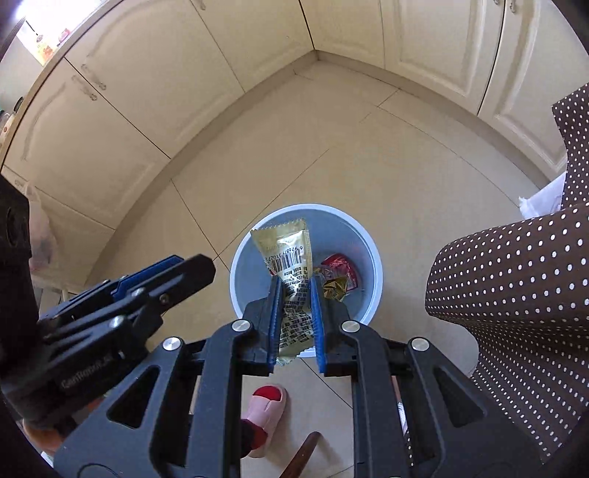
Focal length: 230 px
Query: What's the camera depth reading for the spot at (335, 267)? Roughly is fine.
Result: around 52 cm
Query: What's the distance from my viewpoint to the spot at (386, 287)? Roughly is fine.
Result: around 53 cm
Query: what depth is the spot at (249, 175) at
Roughly is fine.
Result: around 77 cm
Query: From the camera, how far is the spot at (330, 367)? Roughly is fine.
Result: around 6 cm
Query: how far away is the spot at (284, 389) from the camera in this shot
Roughly is fine.
Result: around 49 cm
Query: what is distance of the spot at (254, 309) to the camera
Roughly is fine.
Result: around 9 cm
